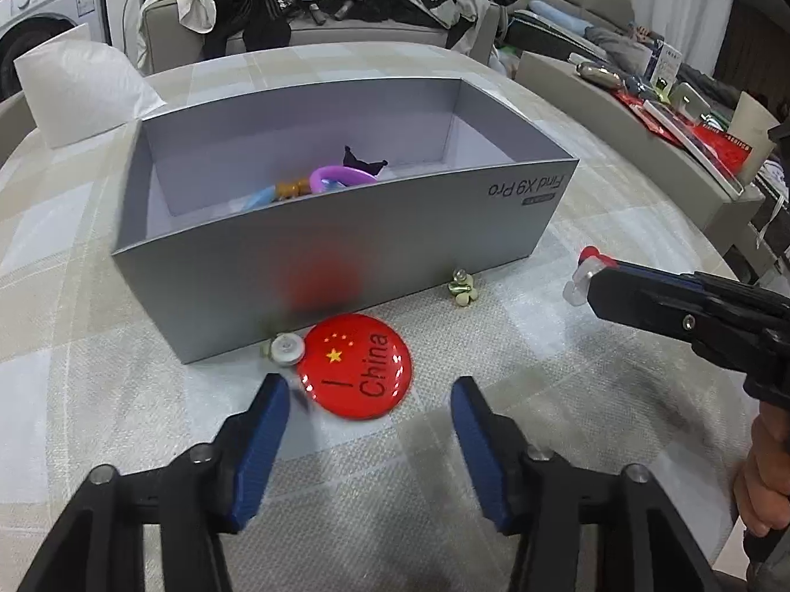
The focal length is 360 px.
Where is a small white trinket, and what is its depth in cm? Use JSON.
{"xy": [286, 349], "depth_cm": 12.6}
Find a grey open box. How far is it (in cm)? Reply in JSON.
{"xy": [345, 249], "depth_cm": 11.7}
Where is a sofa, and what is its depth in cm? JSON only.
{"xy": [338, 33], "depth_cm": 94.9}
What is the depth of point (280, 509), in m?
0.10
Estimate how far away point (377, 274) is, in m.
0.14
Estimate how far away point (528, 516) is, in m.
0.06
